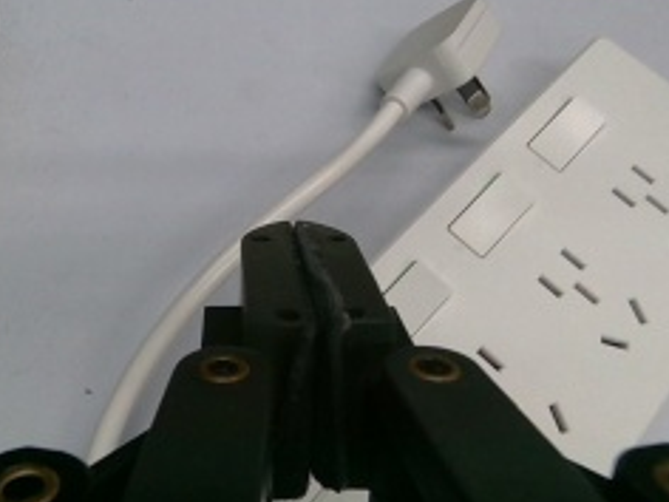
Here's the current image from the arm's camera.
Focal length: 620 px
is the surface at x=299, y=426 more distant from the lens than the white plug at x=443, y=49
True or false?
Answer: false
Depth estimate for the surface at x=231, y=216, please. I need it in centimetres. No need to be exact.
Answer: approx. 21 centimetres
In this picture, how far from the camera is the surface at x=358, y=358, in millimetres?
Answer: approx. 81 millimetres
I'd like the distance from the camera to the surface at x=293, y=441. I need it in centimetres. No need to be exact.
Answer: approx. 8 centimetres
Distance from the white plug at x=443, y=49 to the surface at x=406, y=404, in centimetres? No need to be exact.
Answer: approx. 16 centimetres
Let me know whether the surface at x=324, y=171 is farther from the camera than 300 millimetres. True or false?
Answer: false
